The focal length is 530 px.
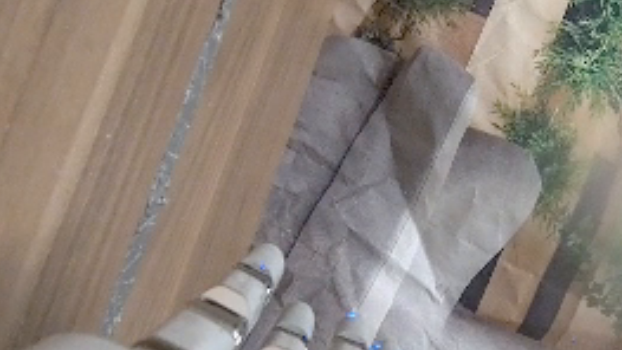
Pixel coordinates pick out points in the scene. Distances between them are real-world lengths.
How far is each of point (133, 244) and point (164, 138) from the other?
52 mm

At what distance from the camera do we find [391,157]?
1.888ft

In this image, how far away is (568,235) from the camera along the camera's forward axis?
1.678 feet

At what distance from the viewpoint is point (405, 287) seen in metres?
0.538

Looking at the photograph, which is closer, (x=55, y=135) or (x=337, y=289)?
(x=55, y=135)

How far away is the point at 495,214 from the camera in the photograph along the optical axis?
0.532m

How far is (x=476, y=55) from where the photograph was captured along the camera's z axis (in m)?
0.559

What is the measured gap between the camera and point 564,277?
0.511 meters

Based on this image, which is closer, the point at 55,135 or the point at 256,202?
the point at 55,135

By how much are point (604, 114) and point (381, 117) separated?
23.4cm

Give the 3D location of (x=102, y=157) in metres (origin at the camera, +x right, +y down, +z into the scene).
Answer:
(-0.082, -0.004, 0.232)

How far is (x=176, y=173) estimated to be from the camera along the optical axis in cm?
30.9

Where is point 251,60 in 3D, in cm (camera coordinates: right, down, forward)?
(-3.6, -6.6, 37.7)

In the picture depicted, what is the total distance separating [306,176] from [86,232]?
1.120ft

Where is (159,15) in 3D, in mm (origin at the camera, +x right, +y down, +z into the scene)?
(-61, -59, 249)

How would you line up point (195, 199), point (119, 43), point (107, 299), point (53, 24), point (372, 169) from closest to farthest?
point (53, 24) < point (119, 43) < point (107, 299) < point (195, 199) < point (372, 169)

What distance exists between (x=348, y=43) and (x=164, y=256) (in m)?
0.339

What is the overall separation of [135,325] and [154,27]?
15.4 centimetres

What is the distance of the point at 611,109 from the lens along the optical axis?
0.544m

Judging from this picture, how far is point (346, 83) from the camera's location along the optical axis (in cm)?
58.4

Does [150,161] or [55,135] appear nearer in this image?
[55,135]

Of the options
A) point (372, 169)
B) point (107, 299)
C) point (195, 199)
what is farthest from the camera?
point (372, 169)

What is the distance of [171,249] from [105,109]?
12.6 cm
